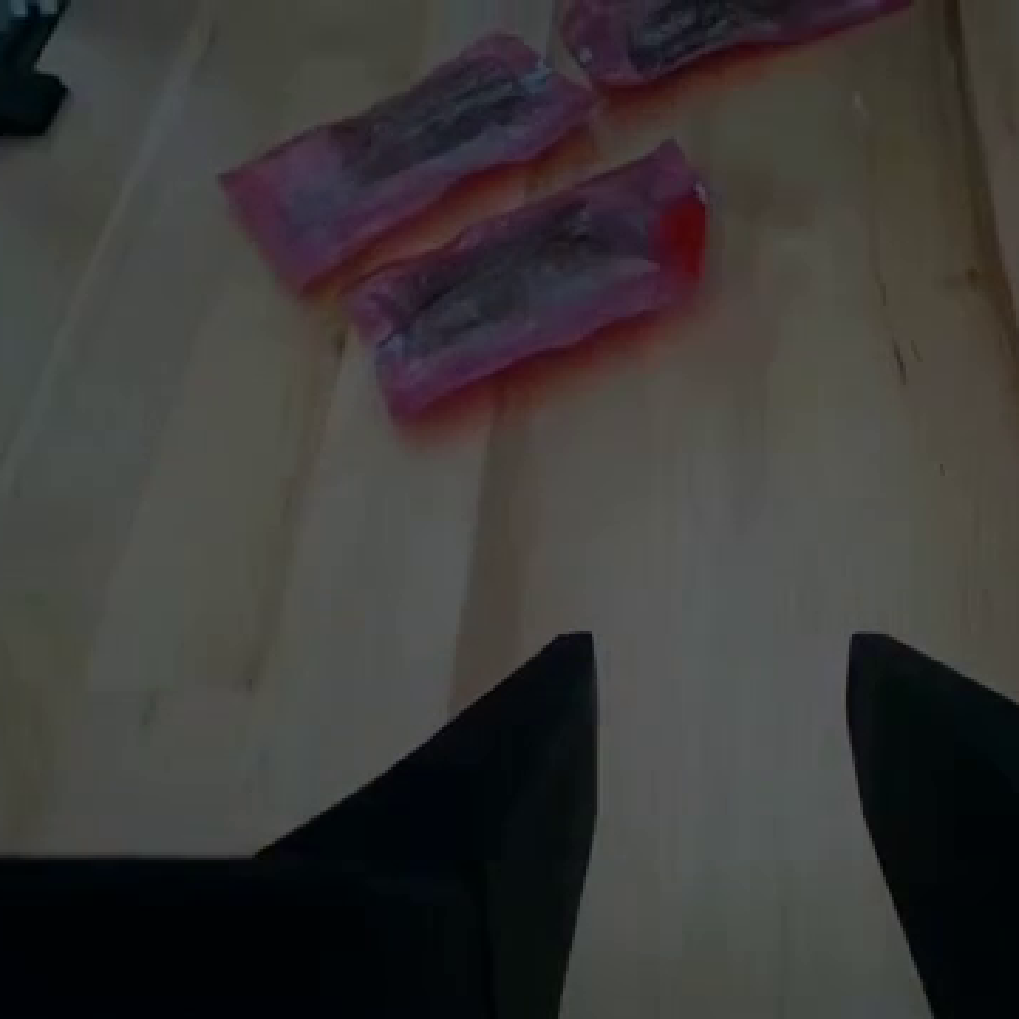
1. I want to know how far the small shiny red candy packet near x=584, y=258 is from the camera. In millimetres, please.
around 258 millimetres
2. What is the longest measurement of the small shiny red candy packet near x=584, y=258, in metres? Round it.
around 0.10 metres
